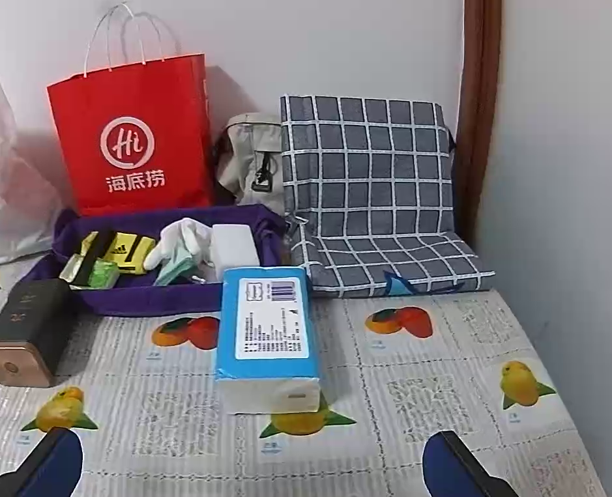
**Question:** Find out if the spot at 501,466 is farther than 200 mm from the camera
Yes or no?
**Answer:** yes

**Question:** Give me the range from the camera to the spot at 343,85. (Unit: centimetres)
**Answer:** I'd say 68.4 cm.

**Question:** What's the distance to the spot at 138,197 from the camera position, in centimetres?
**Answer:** About 60.1 cm from the camera.

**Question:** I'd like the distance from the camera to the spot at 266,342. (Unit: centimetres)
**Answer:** Around 34.8 cm.

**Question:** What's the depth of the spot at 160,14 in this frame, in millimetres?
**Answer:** 566 mm.

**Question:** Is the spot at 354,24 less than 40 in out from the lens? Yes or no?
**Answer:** yes

